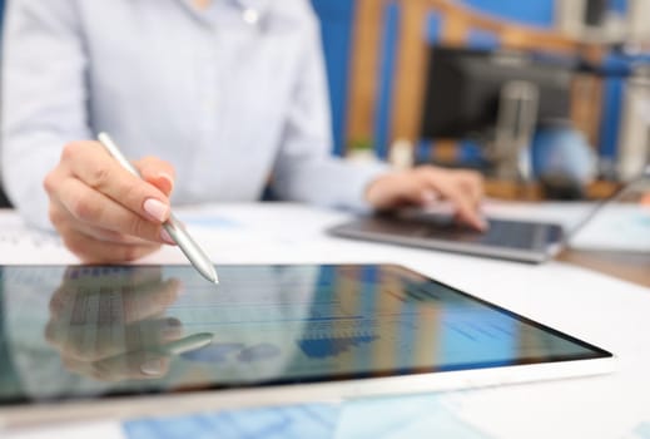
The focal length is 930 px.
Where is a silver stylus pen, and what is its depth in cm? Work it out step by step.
Location: (170, 222)
Edge pixels: (100, 133), (217, 282)
Size in the image = sqrt((217 - 100)^2 + (282 - 133)^2) = 189 px
Real size: about 12.5 cm
Distance = focal length * real size / size in the image = 930 * 12.5 / 189 = 61.5 cm
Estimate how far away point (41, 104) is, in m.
0.914
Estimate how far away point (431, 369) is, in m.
0.497
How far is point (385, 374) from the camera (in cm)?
48.7
